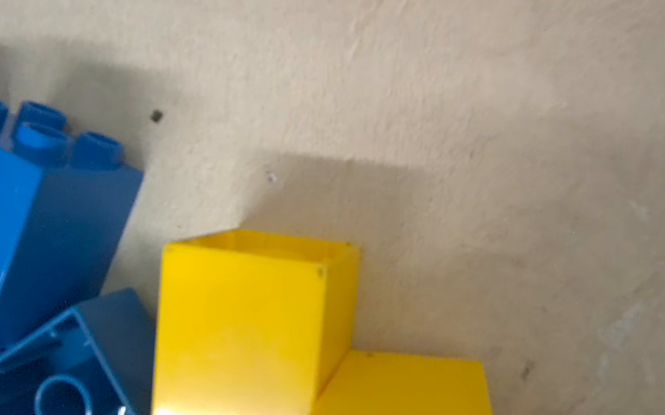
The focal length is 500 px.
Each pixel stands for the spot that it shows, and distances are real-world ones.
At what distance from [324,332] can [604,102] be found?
79mm

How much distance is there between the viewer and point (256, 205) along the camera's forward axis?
131 millimetres

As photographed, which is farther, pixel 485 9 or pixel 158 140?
pixel 158 140

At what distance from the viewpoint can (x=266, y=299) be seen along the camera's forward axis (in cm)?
9.8

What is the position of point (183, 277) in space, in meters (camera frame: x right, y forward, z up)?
(-0.027, 0.102, -0.013)

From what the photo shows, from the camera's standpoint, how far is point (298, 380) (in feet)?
0.318

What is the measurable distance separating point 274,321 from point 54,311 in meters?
0.062

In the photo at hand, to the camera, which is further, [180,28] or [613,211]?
[180,28]

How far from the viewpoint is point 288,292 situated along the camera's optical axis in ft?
0.317

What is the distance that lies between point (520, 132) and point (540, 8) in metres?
0.027

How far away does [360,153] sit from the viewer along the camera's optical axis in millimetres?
123

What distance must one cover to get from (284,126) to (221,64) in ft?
0.070

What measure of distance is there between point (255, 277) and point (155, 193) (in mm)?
52

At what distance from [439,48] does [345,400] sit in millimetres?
76

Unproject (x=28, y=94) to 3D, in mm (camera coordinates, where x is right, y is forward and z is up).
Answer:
(-76, 145, 27)

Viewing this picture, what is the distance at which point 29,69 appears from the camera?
145 millimetres

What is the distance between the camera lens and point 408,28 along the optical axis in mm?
119

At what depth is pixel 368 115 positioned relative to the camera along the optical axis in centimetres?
12.2

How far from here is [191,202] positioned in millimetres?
135

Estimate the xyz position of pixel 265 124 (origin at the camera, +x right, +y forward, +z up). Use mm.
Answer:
(-15, 129, 19)

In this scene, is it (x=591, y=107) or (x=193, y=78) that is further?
(x=193, y=78)
